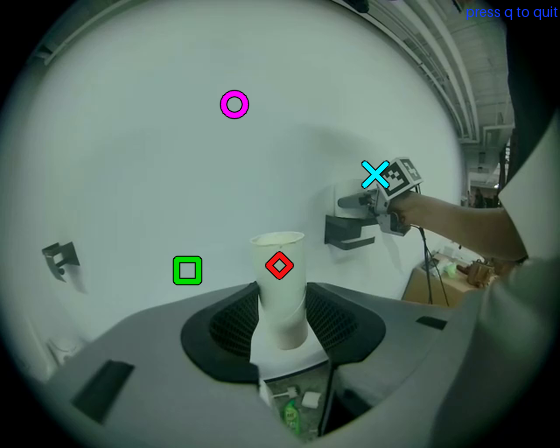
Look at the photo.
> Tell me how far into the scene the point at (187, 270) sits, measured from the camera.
Approx. 31.2 centimetres
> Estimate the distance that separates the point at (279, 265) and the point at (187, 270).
Approx. 35.8 centimetres
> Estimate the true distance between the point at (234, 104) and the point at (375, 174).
Approx. 38.3 centimetres
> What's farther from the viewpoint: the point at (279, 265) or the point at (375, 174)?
The point at (375, 174)
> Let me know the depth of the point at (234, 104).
Approx. 26.4 centimetres
